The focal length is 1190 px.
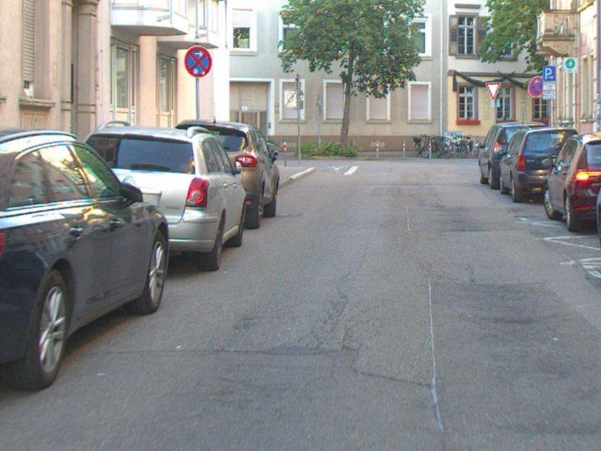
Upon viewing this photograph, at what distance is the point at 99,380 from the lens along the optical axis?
7.57 metres

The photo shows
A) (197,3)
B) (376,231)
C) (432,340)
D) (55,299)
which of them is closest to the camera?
(55,299)

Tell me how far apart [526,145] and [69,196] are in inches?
689

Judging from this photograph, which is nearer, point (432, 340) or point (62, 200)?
point (62, 200)

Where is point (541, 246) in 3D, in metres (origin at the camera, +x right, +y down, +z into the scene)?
(3.09, 0.26, 15.16)

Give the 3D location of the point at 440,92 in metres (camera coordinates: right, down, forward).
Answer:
(8.02, -7.25, 67.76)

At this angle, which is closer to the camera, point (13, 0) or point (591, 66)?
point (13, 0)

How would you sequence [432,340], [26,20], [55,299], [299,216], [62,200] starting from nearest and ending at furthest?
[55,299], [62,200], [432,340], [26,20], [299,216]

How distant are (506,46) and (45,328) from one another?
2286 inches

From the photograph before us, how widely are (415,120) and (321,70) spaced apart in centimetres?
622

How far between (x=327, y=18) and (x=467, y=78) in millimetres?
13611

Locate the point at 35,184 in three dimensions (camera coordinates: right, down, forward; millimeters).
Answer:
(-1575, -242, 7334)

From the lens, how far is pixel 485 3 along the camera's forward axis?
224 ft

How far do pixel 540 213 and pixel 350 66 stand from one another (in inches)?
1540

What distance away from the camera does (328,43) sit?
57.2m

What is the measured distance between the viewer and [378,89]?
61797 millimetres

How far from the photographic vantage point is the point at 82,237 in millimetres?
7701

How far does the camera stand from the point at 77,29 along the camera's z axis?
74.8ft

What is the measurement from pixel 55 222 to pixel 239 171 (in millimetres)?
8148

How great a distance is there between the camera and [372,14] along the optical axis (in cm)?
5767

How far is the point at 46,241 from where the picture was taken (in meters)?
7.09

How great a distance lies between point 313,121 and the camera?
65.7 metres

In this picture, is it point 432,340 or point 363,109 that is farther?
point 363,109
